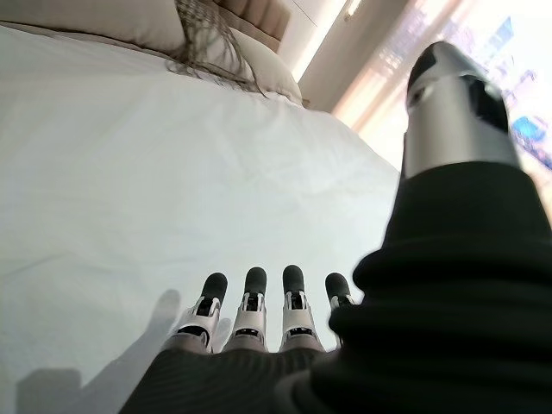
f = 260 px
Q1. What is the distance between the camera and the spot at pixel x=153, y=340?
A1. about 0.219 m

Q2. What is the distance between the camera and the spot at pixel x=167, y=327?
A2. about 0.229 m

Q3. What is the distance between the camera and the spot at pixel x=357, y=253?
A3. about 0.387 m

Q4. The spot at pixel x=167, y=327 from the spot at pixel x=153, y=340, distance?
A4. about 0.014 m

